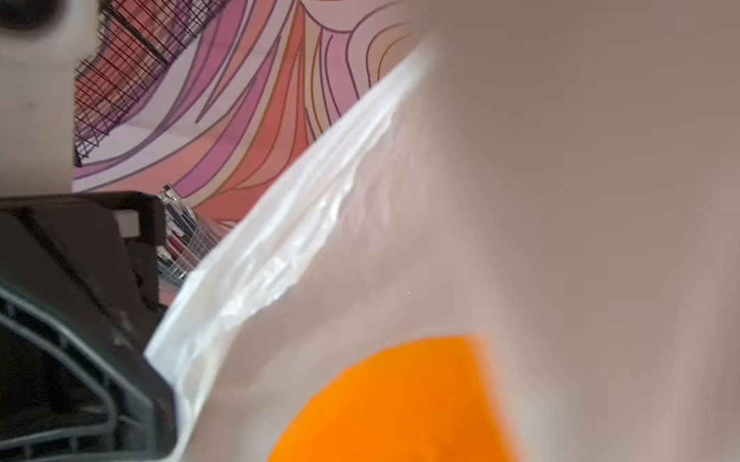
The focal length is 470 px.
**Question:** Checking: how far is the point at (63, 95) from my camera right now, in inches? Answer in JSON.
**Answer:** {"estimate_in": 6.5}

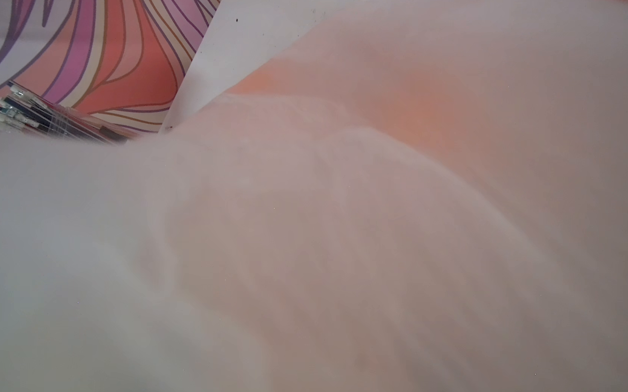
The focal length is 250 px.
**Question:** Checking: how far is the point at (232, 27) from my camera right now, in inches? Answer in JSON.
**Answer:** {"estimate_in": 14.8}

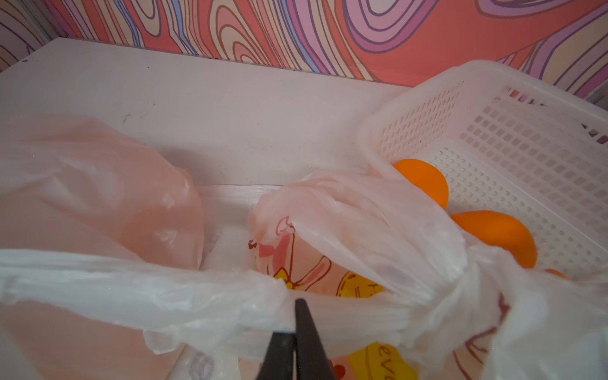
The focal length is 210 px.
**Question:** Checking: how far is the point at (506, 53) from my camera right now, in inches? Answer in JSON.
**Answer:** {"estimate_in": 15.8}

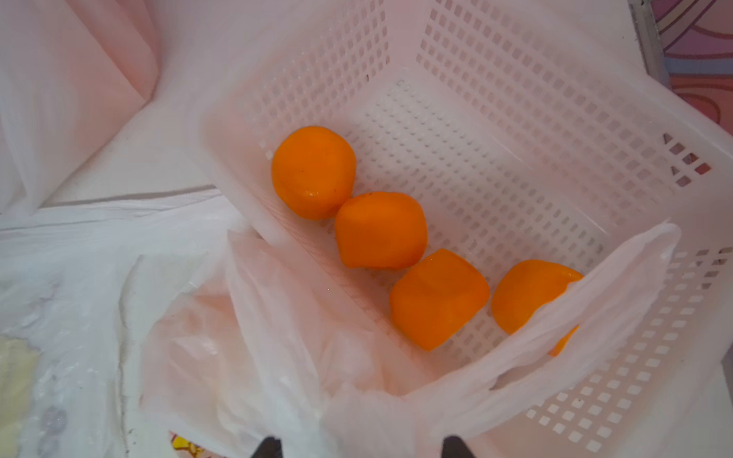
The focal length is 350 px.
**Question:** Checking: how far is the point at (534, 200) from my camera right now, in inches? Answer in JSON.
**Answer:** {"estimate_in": 13.6}

